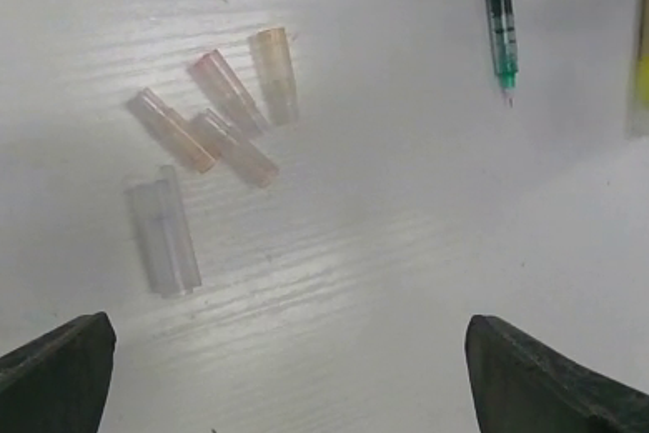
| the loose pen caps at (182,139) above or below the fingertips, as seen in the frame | above |
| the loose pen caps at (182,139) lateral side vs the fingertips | left |
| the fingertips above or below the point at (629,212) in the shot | below |
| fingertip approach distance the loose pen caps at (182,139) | 3 in |
